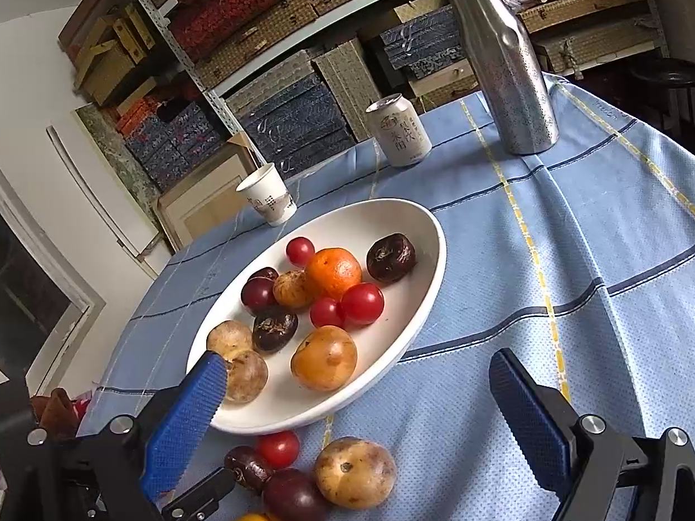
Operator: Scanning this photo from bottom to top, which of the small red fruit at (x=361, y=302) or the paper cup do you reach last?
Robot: The paper cup
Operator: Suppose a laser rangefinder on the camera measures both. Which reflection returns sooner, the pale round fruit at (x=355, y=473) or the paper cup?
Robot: The pale round fruit
